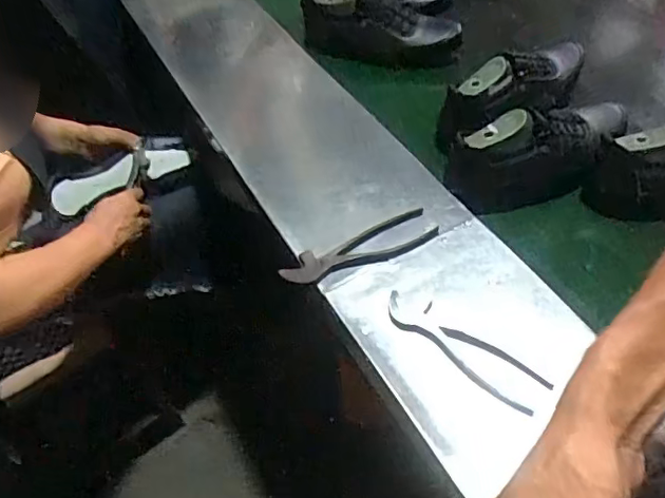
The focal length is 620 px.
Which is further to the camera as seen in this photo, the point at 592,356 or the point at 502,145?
the point at 502,145

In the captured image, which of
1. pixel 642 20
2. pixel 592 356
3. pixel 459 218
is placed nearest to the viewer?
pixel 592 356

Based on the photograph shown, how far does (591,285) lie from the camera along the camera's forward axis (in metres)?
0.725

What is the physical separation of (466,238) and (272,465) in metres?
0.828

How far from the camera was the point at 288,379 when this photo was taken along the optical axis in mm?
1355

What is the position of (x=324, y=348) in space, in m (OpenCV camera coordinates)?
(-0.017, 0.214, 1.328)

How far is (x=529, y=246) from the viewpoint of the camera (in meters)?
0.785

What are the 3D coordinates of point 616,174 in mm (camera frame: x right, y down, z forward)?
(362, -95, 785)

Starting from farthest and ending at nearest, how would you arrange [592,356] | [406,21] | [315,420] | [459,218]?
1. [315,420]
2. [406,21]
3. [459,218]
4. [592,356]

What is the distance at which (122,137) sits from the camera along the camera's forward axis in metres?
1.076

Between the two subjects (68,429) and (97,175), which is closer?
(97,175)

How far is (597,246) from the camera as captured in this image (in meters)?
0.787

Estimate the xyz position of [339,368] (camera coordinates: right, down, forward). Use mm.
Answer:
(15, 263, 1357)

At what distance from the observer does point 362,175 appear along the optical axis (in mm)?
861

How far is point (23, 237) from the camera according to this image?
0.935 meters

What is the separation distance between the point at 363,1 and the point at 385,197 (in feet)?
1.385

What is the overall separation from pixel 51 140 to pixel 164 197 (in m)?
0.229

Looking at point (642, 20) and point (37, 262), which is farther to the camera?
point (642, 20)

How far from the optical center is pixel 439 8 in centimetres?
114.1

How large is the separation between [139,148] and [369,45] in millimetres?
433

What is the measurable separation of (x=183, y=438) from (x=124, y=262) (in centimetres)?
47.5

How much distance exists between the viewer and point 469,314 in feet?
2.262

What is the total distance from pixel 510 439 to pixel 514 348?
0.306 ft
